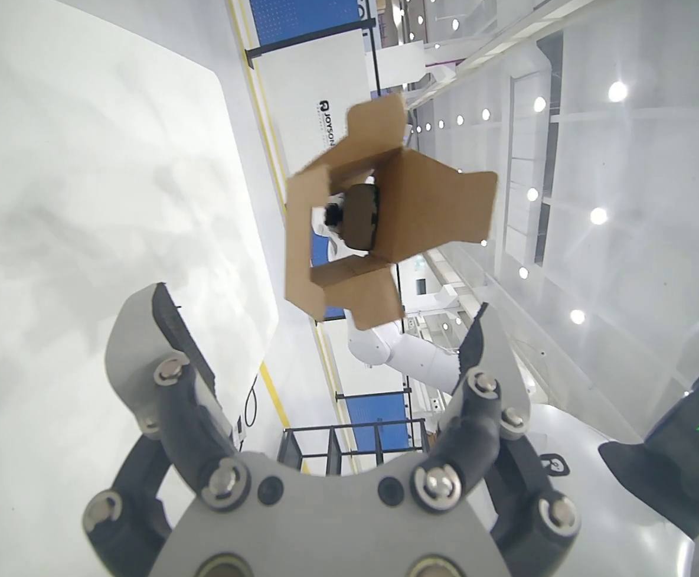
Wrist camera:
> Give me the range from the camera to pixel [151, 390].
6.8cm
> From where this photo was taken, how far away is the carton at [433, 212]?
16.9cm
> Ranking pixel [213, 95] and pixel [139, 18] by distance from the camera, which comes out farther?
pixel [139, 18]
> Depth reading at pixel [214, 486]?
5.2cm
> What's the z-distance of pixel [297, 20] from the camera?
234.8cm
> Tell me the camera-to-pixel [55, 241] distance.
21.5cm
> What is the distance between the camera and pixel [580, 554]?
28.0cm
